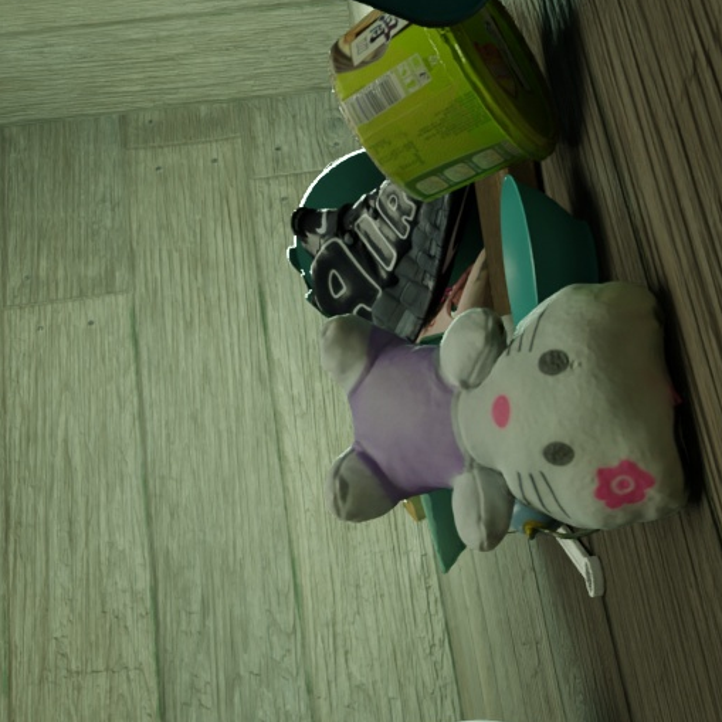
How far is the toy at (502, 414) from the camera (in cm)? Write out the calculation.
Endpoints: (328, 475), (685, 477)
Physical size ~ 19.2 cm
Apparent size = sqrt((685 - 328)**2 + (477 - 475)**2) = 357 px
Focal length ~ 1300 px
Depth = focal length * physical size / apparent size = 1300 * 19.2 / 357 = 69.9 cm
